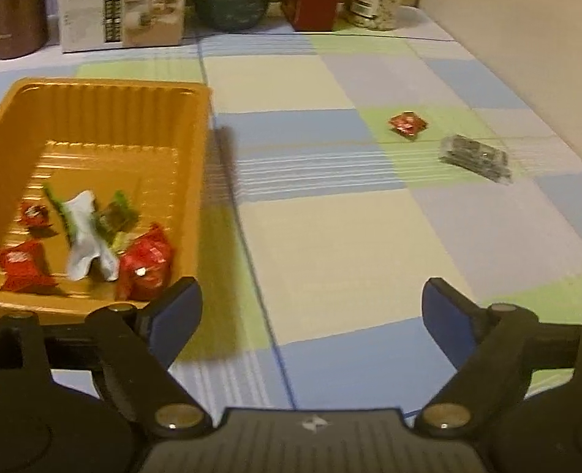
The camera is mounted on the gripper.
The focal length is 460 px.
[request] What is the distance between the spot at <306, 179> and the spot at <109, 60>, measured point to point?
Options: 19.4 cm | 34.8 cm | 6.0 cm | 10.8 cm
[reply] 34.8 cm
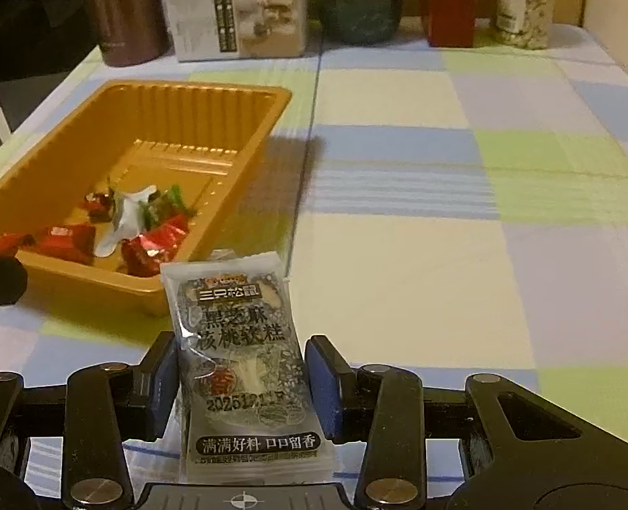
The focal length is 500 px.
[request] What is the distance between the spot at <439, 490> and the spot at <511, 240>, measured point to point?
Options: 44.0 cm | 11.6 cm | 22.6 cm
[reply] 22.6 cm
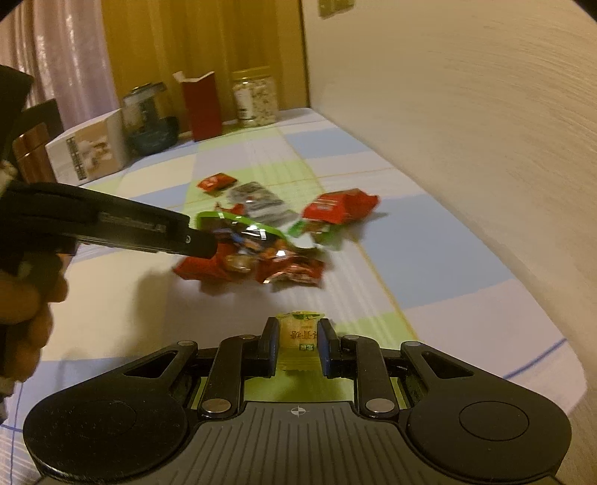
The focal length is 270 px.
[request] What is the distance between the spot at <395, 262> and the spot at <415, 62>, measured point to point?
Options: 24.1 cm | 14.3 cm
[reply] 24.1 cm
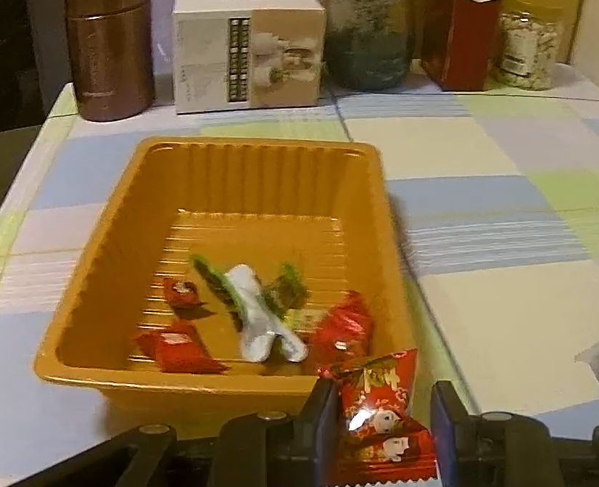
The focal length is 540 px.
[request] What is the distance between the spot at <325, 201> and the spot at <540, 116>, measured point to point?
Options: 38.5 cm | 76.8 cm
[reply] 38.5 cm
